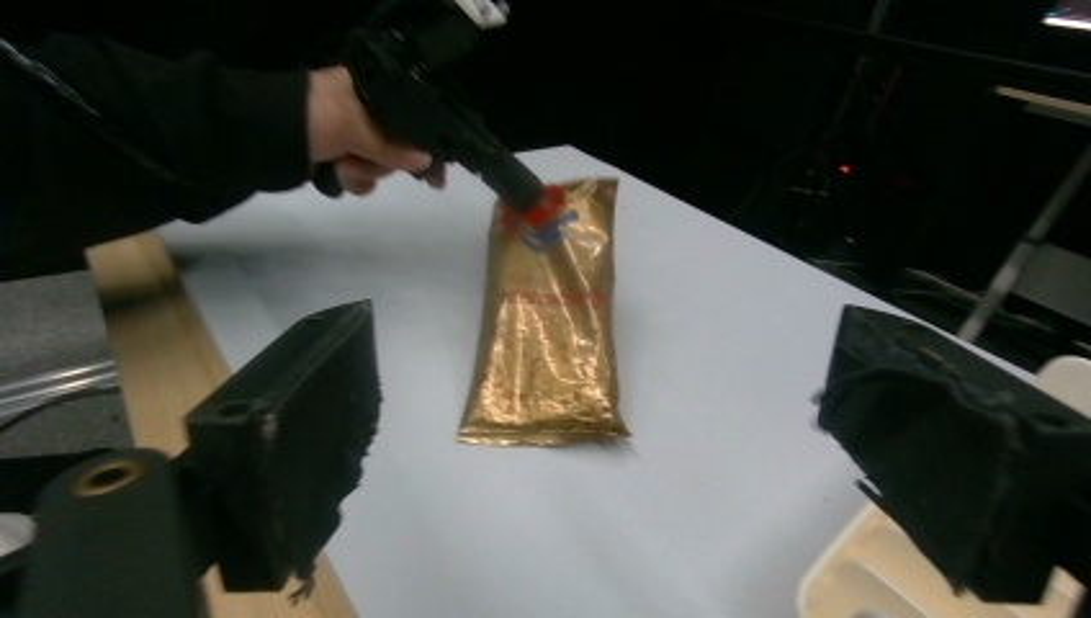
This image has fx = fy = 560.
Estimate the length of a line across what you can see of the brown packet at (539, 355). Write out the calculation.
Actual size ≈ 14.8 cm
Opposite edges: (532, 210), (544, 444)
Size in the image = sqrt((544 - 532)^2 + (444 - 210)^2) = 234 px
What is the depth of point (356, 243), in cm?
48.2
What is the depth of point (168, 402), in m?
0.329
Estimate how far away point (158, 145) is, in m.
0.313
